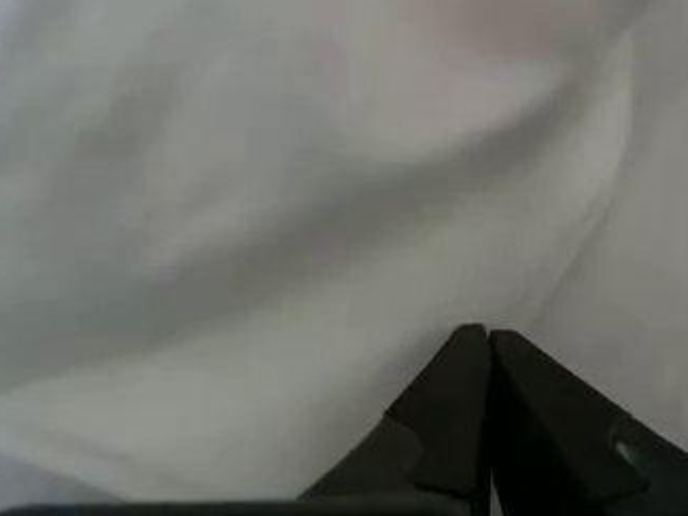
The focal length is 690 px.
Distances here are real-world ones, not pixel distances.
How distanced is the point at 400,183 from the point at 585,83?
4.2cm

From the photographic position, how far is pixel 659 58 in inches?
5.19

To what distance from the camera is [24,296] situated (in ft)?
0.398

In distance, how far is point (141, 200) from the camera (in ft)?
0.405

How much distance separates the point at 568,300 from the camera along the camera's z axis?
0.120 metres

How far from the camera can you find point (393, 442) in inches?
2.72

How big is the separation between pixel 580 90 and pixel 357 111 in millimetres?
44

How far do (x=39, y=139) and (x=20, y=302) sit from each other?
2.9cm

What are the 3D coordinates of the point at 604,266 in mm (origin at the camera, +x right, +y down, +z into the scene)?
(48, 2, 122)

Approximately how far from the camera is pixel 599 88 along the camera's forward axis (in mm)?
129

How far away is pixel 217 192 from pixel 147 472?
0.159 feet

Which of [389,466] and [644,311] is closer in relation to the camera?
[389,466]

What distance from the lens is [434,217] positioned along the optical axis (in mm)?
124

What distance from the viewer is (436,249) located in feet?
0.404

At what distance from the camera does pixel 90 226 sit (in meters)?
0.123

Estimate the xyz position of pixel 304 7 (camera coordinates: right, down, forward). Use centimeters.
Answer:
(-0.7, -4.7, 13.1)

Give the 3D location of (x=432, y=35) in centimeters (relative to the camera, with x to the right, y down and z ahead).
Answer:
(1.7, -4.3, 13.0)

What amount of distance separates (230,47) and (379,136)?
0.106 feet

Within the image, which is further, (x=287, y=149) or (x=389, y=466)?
(x=287, y=149)
